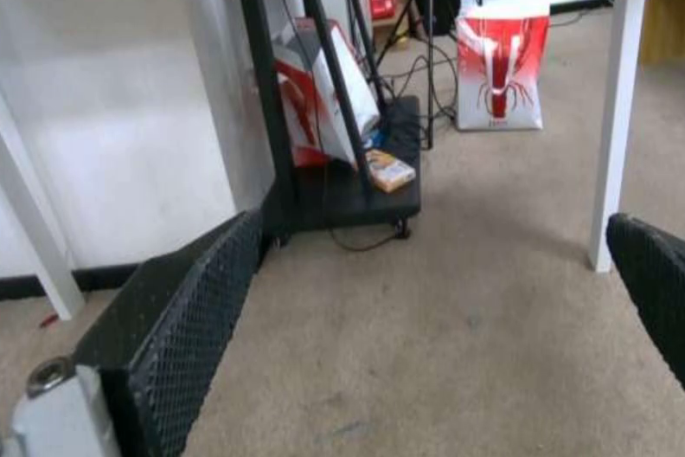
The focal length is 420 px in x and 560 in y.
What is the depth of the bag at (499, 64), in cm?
132.1
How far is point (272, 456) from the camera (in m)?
0.65
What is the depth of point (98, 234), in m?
0.99
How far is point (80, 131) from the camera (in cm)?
89.7
